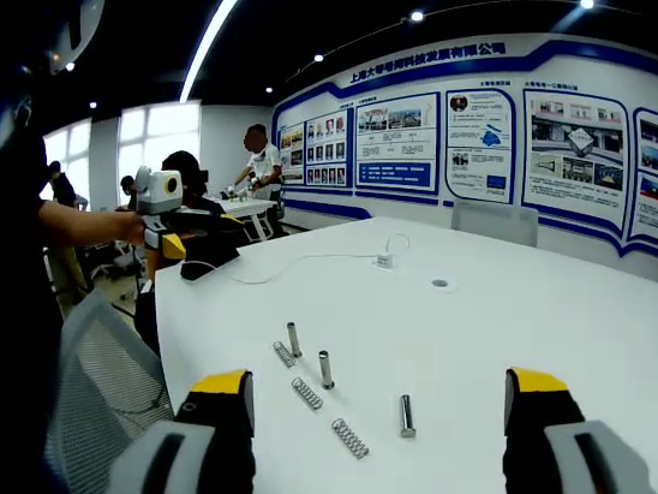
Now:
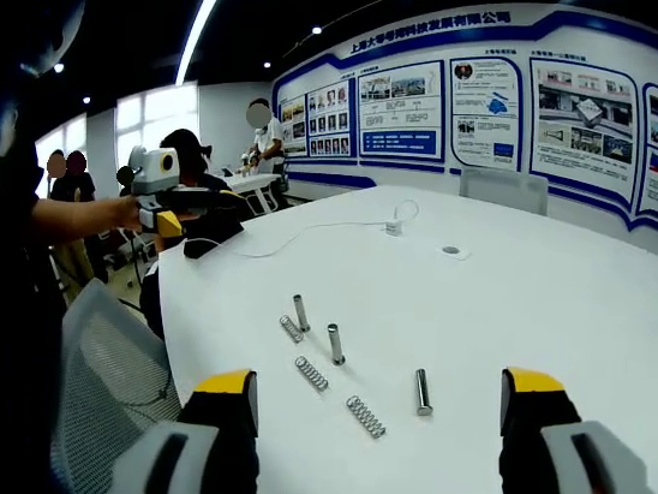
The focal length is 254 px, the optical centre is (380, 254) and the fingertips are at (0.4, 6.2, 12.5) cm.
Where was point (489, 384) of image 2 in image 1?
[475, 405]
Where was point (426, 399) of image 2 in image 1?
[410, 422]
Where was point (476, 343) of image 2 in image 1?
[460, 369]
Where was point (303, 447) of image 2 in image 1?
[291, 463]
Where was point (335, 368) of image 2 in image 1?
[324, 392]
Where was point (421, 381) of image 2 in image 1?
[405, 405]
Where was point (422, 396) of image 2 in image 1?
[406, 419]
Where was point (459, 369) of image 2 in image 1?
[443, 394]
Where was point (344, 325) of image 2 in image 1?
[334, 352]
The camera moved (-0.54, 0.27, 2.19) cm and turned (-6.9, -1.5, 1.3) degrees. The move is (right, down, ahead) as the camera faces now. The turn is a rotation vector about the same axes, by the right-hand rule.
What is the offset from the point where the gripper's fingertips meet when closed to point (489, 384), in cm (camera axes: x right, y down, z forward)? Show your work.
In image 1: (475, 405)
Lens distortion: too large to triangulate
Depth ≈ 24.9 cm
Right of the camera ≈ 12.8 cm
Down from the camera ≈ 15.2 cm
Offset = (right, down, depth) - fingertips = (12.8, 15.2, 24.9) - (0.4, 6.2, 12.5) = (12.4, 9.0, 12.4) cm
Is that point where the fingertips would close? no
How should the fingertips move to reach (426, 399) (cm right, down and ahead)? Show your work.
In image 1: (410, 422)
Lens distortion: too large to triangulate
Depth ≈ 23.1 cm
Right of the camera ≈ 4.9 cm
Down from the camera ≈ 15.2 cm
Offset = (right, down, depth) - fingertips = (4.9, 15.2, 23.1) - (0.4, 6.2, 12.5) = (4.5, 9.0, 10.6) cm
Is that point where the fingertips would close? no
